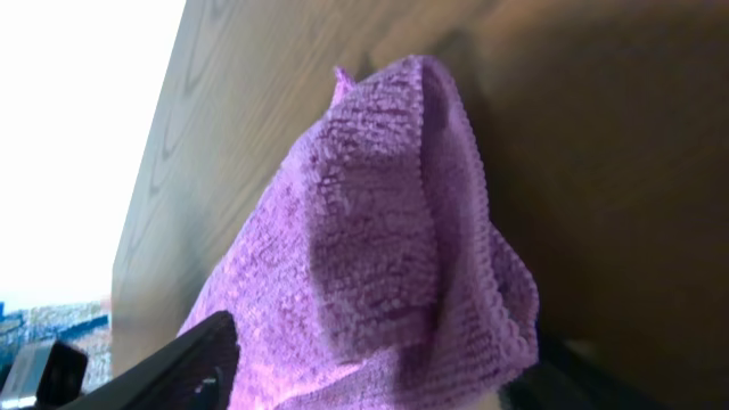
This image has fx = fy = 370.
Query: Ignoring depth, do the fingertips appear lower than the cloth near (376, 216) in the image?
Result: Yes.
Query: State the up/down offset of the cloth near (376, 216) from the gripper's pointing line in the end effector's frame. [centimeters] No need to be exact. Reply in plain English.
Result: About 3 centimetres up.
